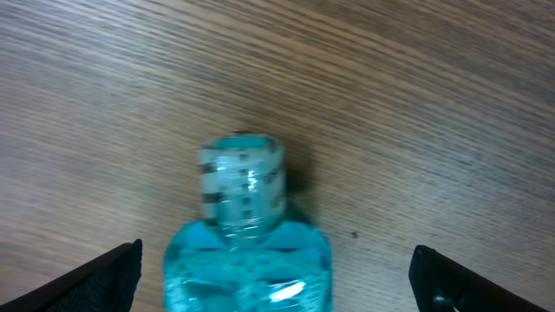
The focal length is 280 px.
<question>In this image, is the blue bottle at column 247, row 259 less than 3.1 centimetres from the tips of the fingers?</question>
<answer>yes</answer>
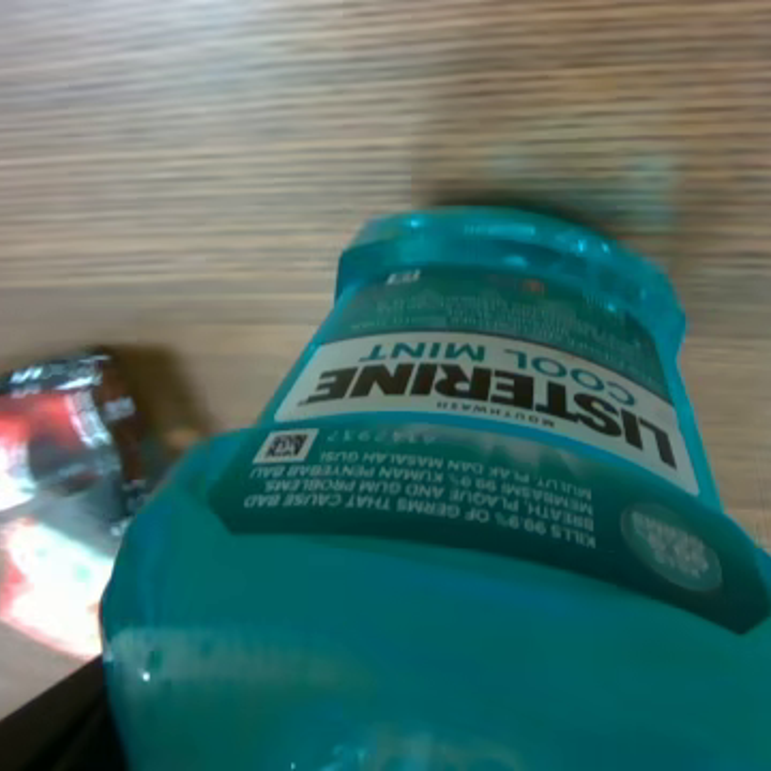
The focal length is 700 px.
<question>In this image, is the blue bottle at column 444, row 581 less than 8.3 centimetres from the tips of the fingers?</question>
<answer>yes</answer>
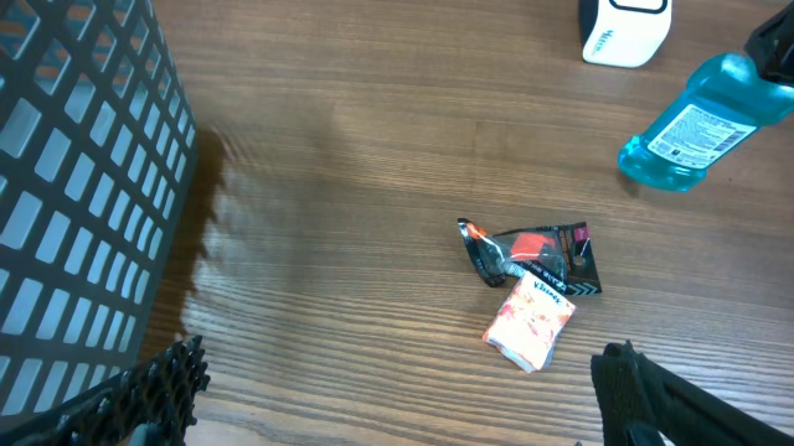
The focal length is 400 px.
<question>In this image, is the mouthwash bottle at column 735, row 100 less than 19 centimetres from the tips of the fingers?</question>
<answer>no</answer>
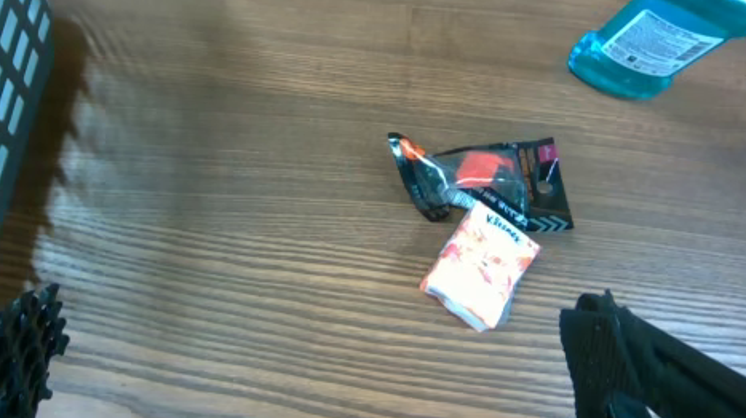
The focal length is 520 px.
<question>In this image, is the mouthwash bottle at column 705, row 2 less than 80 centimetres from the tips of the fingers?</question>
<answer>yes</answer>
